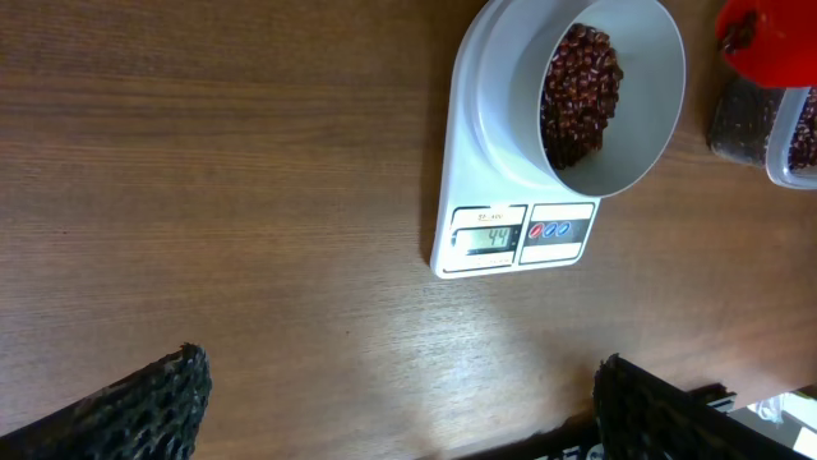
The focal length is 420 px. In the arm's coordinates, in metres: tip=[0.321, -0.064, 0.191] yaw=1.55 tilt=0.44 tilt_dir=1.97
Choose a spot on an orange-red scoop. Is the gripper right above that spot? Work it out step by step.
Orange-red scoop: at (775, 63)
Spot straight below the gripper: (287, 200)
Gap right in the picture ≈ 0.210 m
Gap up in the picture ≈ 0.083 m
Picture right, in the arm's axes = (cos(yaw), sin(yaw)) = (cos(1.55), sin(1.55)) = (0.021, 1.000)
Picture up, in the arm's axes = (-sin(yaw), cos(yaw)) = (-1.000, 0.021)
Move = gap right · picture right + gap up · picture up = 0.210 · (0.021, 1.000) + 0.083 · (-1.000, 0.021) = (-0.079, 0.212) m
Goal = tip + move = (0.321, -0.064) + (-0.079, 0.212) = (0.242, 0.148) m
Distance to move = √((-0.079)² + 0.212²) = 0.226 m
Lined up (within 0.02 m)? 0.226 ≥ 0.02, so no
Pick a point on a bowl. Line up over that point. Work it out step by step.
Bowl: at (636, 23)
Spot straight below the gripper: (287, 200)
Gap right in the picture ≈ 0.211 m
Gap up in the picture ≈ 0.113 m
Picture right, in the arm's axes = (cos(yaw), sin(yaw)) = (cos(1.55), sin(1.55)) = (0.021, 1.000)
Picture up, in the arm's axes = (-sin(yaw), cos(yaw)) = (-1.000, 0.021)
Move = gap right · picture right + gap up · picture up = 0.211 · (0.021, 1.000) + 0.113 · (-1.000, 0.021) = (-0.109, 0.213) m
Goal = tip + move = (0.321, -0.064) + (-0.109, 0.213) = (0.212, 0.149) m
Distance to move = √((-0.109)² + 0.213²) = 0.239 m
Lined up already (within 0.02 m)? 0.239 ≥ 0.02, so no
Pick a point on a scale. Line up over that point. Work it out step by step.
Scale: at (515, 221)
Spot straight below the gripper: (287, 200)
Gap right in the picture ≈ 0.172 m
Gap up in the picture ≈ -0.025 m
Picture right, in the arm's axes = (cos(yaw), sin(yaw)) = (cos(1.55), sin(1.55)) = (0.021, 1.000)
Picture up, in the arm's axes = (-sin(yaw), cos(yaw)) = (-1.000, 0.021)
Move = gap right · picture right + gap up · picture up = 0.172 · (0.021, 1.000) + (-0.025) · (-1.000, 0.021) = (0.029, 0.171) m
Goal = tip + move = (0.321, -0.064) + (0.029, 0.171) = (0.350, 0.107) m
Distance to move = √(0.029² + 0.171²) = 0.173 m
Lined up already (within 0.02 m)? 0.173 ≥ 0.02, so no
